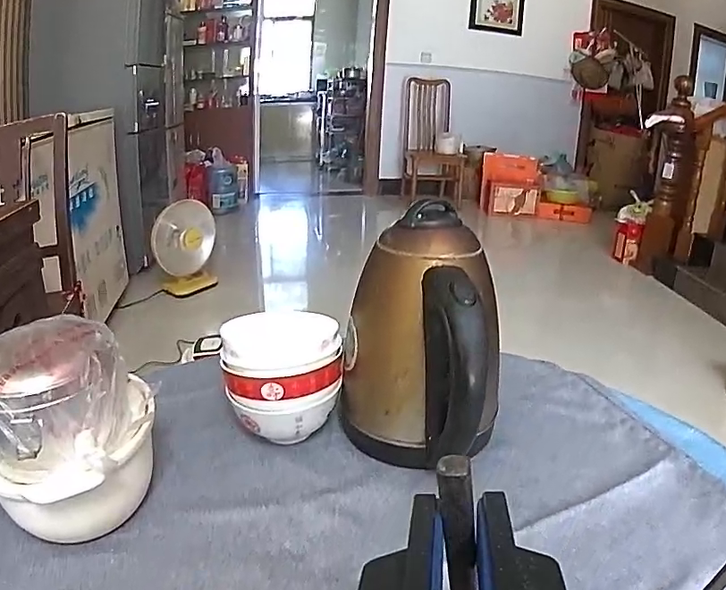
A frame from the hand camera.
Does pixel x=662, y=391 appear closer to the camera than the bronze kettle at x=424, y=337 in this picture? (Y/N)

N

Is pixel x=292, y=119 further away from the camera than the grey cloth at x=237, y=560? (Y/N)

Y

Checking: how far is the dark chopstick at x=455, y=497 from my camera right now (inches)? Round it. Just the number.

4

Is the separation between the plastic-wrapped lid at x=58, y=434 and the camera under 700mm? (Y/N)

Y

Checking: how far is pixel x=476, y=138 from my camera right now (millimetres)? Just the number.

4508

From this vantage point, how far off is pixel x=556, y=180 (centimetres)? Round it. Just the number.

413

